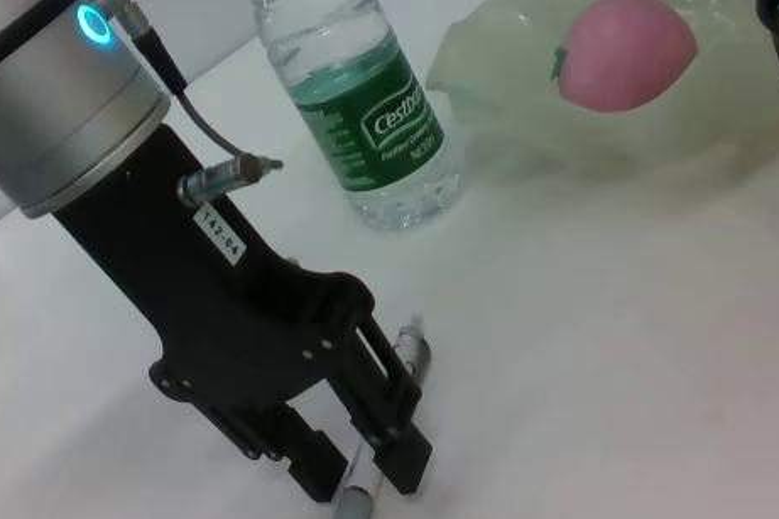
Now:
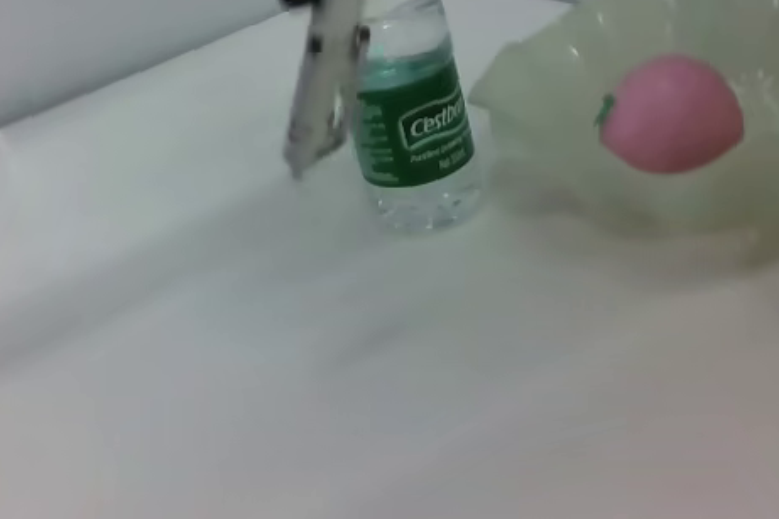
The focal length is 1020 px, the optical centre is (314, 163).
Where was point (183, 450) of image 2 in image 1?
[225, 495]
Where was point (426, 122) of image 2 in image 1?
[388, 117]
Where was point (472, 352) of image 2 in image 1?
[485, 328]
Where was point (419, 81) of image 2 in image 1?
[373, 79]
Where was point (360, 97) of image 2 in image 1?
[316, 109]
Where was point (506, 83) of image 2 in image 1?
[458, 62]
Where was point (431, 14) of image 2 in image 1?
[368, 12]
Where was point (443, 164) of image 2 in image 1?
[416, 155]
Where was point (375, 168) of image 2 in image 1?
[350, 174]
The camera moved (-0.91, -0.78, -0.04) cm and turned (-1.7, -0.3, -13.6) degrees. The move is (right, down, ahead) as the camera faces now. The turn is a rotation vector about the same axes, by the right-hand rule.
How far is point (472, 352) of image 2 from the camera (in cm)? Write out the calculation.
In image 1: (485, 328)
Lens distortion: small
Without the rotation = (485, 328) rotated by (1.7, 0.3, 13.6) degrees = (450, 333)
Disparity in x = 450 - 472 = -22 px
Pixels from centre = 450 - 314 = 136 px
Depth = (focal length * move right - pixels from centre * move ahead) / disparity = (1020 * (-0.91) - 136 * (-0.04)) / (-22) = (-928.2 - (-5.44)) / (-22) = -922.76 / (-22) = 41.9 cm
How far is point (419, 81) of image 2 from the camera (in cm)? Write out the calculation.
In image 1: (373, 79)
Lens distortion: small
Without the rotation = (373, 79) rotated by (1.7, 0.3, 13.6) degrees = (400, 66)
Disparity in x = 400 - 419 = -19 px
Pixels from centre = 400 - 314 = 86 px
Depth = (focal length * move right - pixels from centre * move ahead) / disparity = (1020 * (-0.91) - 86 * (-0.04)) / (-19) = (-928.2 - (-3.44)) / (-19) = -924.76 / (-19) = 48.7 cm
